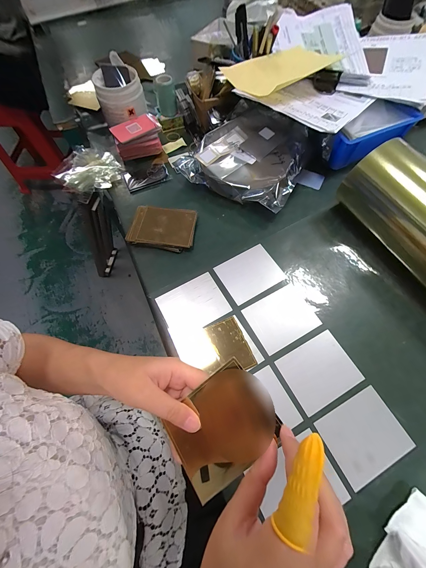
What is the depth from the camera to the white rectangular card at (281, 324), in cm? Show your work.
Opposite edges: (258, 339), (311, 306)
Physical span parallel to the image plane ~ 9.8 cm
Span in the image = sqrt((311 - 258)**2 + (339 - 306)**2) = 62 px
Focal length ~ 230 px
Distance = focal length * physical span / span in the image = 230 * 9.8 / 62 = 36.4 cm
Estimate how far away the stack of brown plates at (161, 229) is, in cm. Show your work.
Opposite edges: (130, 225), (194, 235)
Physical span parallel to the image plane ~ 11.8 cm
Span in the image = sqrt((194 - 130)**2 + (235 - 225)**2) = 65 px
Distance = focal length * physical span / span in the image = 230 * 11.8 / 65 = 41.8 cm
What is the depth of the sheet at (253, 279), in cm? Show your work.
Opposite edges: (226, 288), (273, 260)
Physical span parallel to the image plane ~ 9.4 cm
Span in the image = sqrt((273 - 226)**2 + (288 - 260)**2) = 55 px
Distance = focal length * physical span / span in the image = 230 * 9.4 / 55 = 39.3 cm
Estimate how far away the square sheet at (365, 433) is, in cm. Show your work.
Opposite edges: (338, 406), (386, 470)
Physical span parallel to the image plane ~ 10.3 cm
Span in the image = sqrt((386 - 338)**2 + (470 - 406)**2) = 80 px
Distance = focal length * physical span / span in the image = 230 * 10.3 / 80 = 29.6 cm
